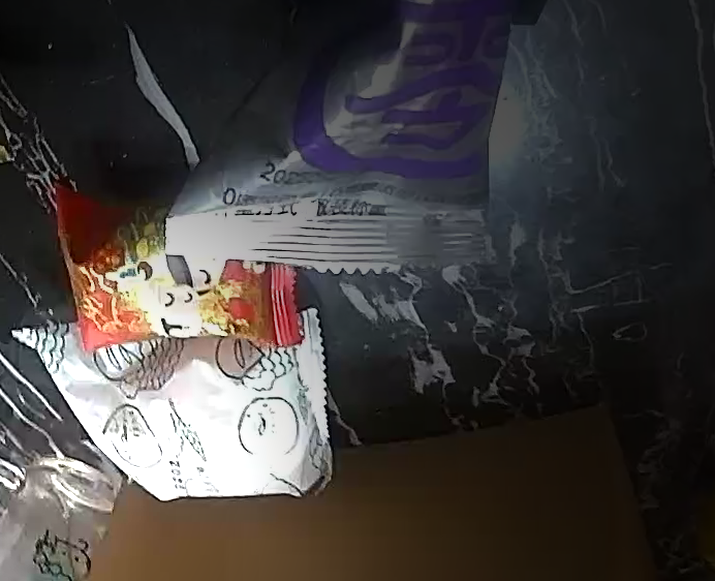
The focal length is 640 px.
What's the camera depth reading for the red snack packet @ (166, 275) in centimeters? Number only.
15.6
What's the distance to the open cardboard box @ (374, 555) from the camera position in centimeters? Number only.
21.0
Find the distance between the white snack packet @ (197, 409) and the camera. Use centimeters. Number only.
19.1
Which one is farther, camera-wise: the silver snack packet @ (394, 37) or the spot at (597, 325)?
spot at (597, 325)
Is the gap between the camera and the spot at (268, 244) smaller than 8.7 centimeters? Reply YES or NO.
NO
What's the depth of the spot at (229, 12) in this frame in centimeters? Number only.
13.0
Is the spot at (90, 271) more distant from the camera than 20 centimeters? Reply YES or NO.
NO
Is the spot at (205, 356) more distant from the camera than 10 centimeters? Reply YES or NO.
YES
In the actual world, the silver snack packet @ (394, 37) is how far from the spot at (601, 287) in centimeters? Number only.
12.1
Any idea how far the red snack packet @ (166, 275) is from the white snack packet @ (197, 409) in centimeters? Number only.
5.4
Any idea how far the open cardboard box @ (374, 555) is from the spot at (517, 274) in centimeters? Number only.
11.1
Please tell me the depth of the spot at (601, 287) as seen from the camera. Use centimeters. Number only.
17.4
